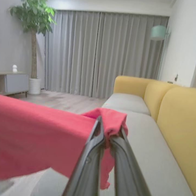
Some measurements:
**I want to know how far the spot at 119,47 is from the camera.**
3332 mm

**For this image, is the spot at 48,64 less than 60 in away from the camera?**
No

